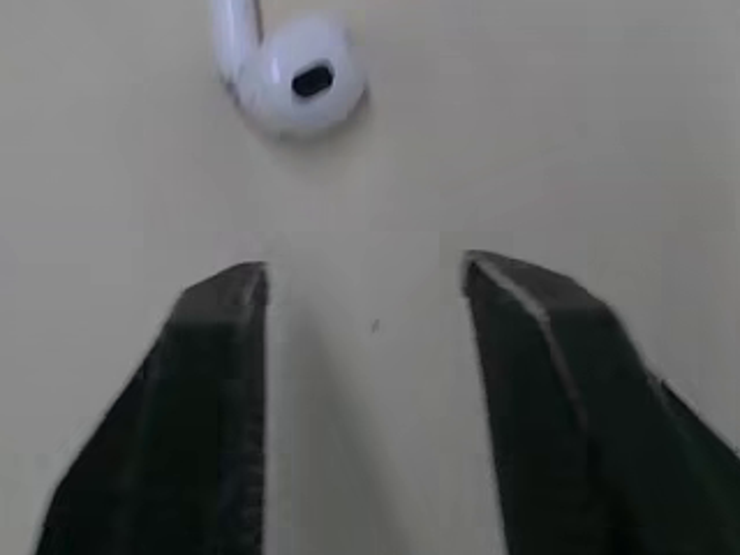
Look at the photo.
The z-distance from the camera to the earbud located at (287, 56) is 120 millimetres.
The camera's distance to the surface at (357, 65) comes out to 123 millimetres.
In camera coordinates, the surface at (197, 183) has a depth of 126 millimetres.
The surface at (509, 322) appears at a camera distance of 85 millimetres.
